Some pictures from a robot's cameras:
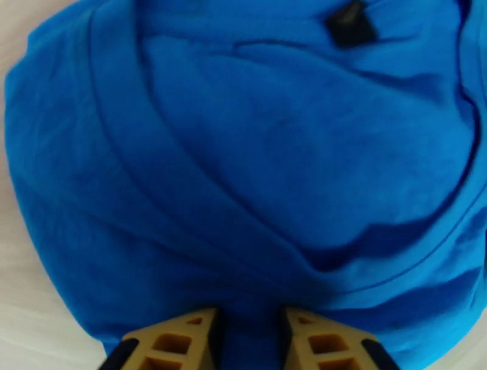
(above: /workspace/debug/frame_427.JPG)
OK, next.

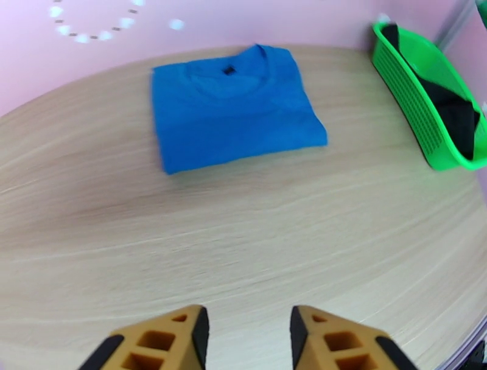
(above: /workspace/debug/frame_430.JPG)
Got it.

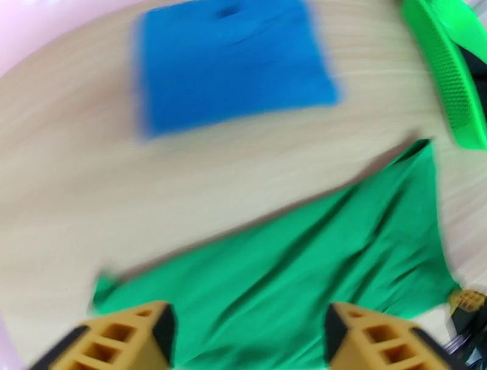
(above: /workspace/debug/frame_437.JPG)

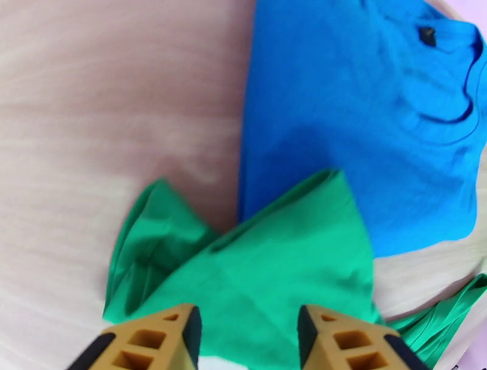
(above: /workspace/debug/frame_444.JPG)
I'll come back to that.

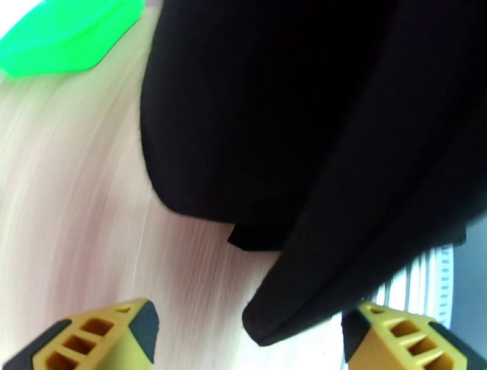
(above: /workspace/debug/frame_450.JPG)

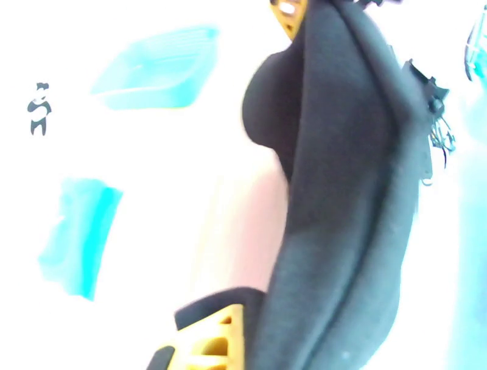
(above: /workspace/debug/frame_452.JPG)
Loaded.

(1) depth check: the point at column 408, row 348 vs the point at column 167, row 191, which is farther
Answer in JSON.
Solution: {"estimate": "point at column 167, row 191"}
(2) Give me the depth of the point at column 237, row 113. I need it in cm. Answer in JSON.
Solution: {"estimate_cm": 49.3}
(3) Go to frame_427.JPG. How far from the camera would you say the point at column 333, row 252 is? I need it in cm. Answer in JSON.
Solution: {"estimate_cm": 8.0}
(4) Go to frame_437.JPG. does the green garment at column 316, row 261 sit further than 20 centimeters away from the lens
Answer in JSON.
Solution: {"estimate": true}
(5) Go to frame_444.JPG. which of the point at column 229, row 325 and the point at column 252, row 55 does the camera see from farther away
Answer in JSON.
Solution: {"estimate": "point at column 229, row 325"}
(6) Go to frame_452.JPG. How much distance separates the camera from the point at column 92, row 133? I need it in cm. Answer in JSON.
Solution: {"estimate_cm": 59.2}
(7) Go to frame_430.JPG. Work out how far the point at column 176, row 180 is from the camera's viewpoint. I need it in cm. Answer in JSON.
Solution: {"estimate_cm": 33.0}
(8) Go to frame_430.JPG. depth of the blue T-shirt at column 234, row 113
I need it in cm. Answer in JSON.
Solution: {"estimate_cm": 35.3}
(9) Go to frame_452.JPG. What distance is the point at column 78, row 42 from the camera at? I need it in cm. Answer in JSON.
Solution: {"estimate_cm": 48.9}
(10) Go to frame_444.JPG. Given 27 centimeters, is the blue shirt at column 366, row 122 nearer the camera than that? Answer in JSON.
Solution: {"estimate": true}
